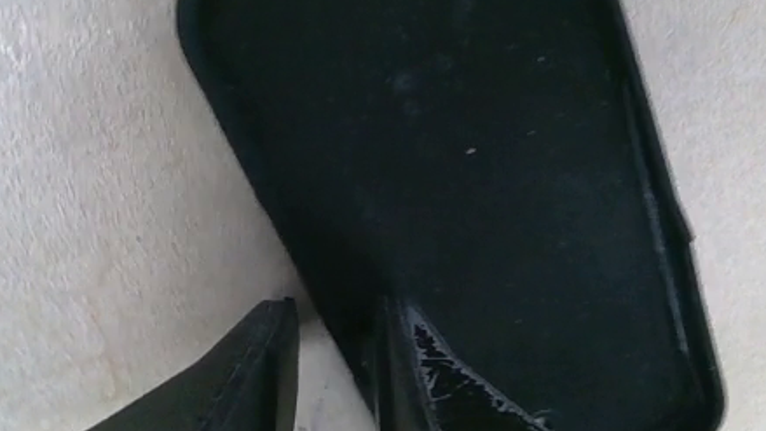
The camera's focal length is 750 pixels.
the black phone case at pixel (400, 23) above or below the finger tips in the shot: above
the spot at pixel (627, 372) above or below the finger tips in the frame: below
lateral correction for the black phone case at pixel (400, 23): right 1.2 centimetres
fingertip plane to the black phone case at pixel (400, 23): 3.3 centimetres
